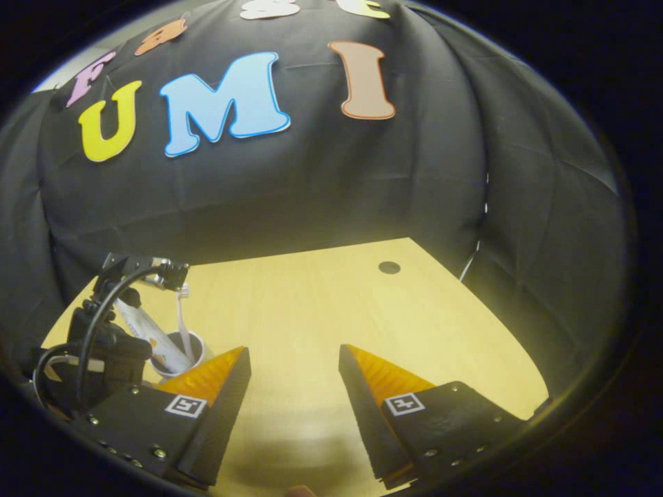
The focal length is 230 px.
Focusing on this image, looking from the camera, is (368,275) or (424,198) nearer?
(368,275)

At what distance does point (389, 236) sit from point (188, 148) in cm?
62.7

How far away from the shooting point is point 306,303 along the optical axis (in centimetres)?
42.7

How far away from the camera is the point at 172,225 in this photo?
1.737ft

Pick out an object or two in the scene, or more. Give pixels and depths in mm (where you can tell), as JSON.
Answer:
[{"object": "desktop", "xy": [303, 311], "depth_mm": 405}, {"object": "toothbrush", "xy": [186, 338]}, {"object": "black cloth wall", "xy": [268, 186], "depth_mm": 520}, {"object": "toothpaste tube", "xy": [143, 330]}]

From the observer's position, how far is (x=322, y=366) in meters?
0.29

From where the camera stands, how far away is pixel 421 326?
1.151 ft

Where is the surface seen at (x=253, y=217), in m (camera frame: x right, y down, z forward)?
(-0.206, -0.094, 0.558)

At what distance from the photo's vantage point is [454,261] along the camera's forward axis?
673mm

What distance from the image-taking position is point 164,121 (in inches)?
15.13

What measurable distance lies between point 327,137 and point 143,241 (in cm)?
66.3

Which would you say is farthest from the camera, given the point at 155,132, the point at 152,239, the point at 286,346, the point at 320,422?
the point at 152,239

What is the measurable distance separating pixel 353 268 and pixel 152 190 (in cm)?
62.4

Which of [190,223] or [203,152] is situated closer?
[203,152]

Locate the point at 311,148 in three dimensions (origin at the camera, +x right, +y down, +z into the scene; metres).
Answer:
(-0.040, -0.272, 0.479)

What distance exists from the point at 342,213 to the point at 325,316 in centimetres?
31.1

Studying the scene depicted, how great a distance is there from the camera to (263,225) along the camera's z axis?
1.872 feet

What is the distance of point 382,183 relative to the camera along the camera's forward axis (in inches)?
21.50
